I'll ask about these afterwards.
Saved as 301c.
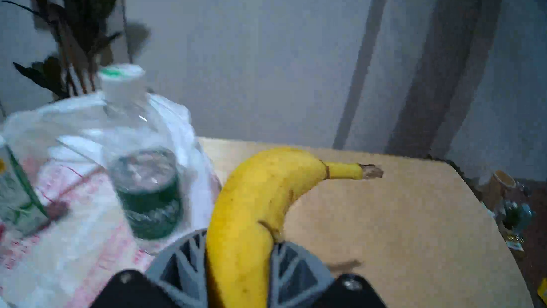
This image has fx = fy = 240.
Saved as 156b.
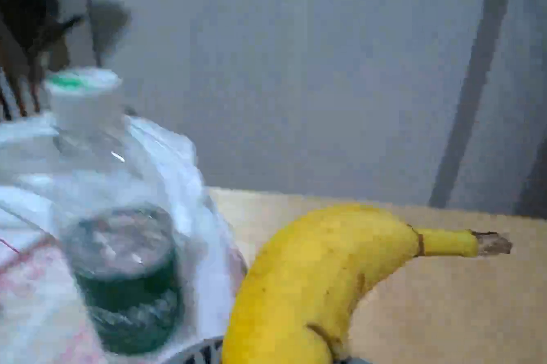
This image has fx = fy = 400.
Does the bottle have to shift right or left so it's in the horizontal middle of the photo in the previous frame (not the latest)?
Right.
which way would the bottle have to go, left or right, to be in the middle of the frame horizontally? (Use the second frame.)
Right.
